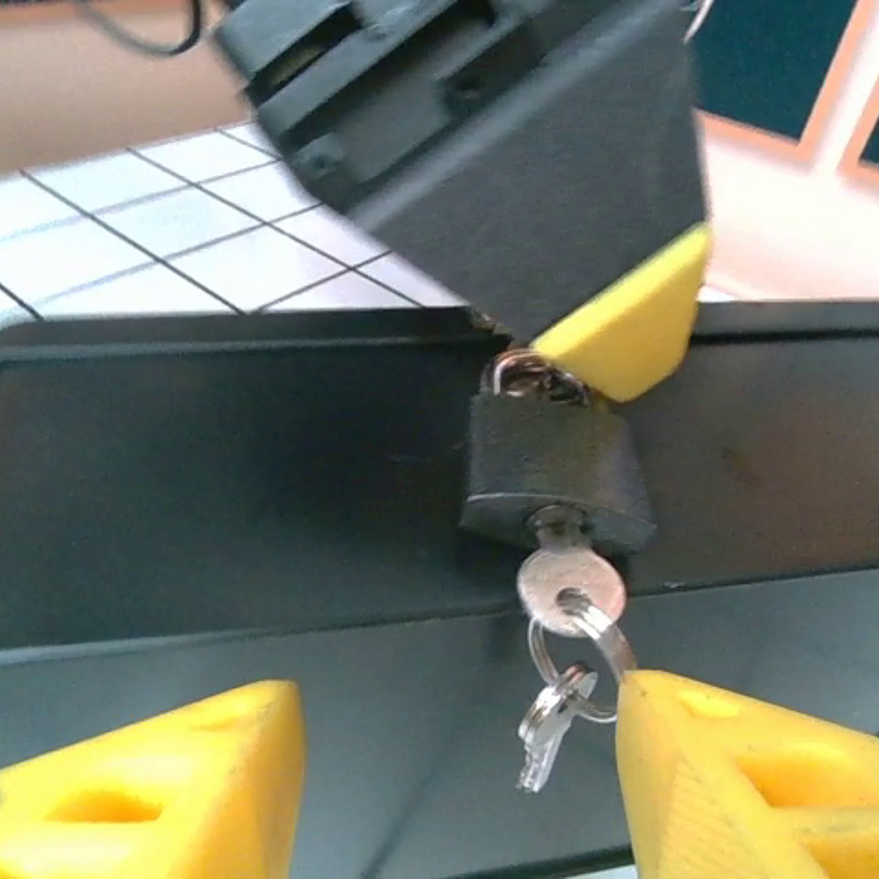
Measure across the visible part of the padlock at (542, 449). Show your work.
Actual size ≈ 3.2 cm
Edges: (469, 444), (636, 457)
Size in pixels = sqrt((636 - 469)^2 + (457 - 444)^2) = 168 px
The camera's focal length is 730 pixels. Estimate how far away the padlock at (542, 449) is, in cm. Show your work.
Distance = focal length * actual size / size in pixels = 730 * 3.2 / 168 = 13.9 cm
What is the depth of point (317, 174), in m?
0.113
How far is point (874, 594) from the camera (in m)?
0.142
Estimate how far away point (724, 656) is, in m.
0.149
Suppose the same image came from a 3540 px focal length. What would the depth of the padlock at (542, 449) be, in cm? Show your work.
Distance = focal length * actual size / size in pixels = 3540 * 3.2 / 168 = 67.4 cm
